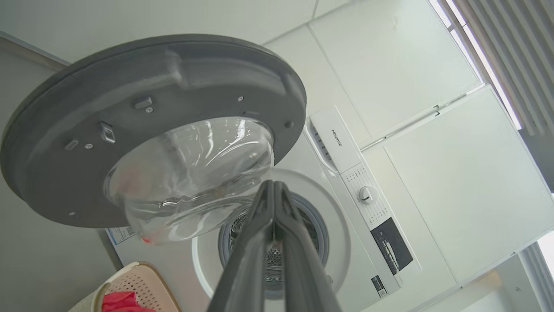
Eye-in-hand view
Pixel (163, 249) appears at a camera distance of 0.60 m.
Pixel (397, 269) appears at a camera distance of 0.63 m.
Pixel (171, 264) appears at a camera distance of 0.60 m.
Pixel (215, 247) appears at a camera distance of 0.62 m.
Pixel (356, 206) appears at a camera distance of 0.64 m.
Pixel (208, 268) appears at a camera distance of 0.61 m.
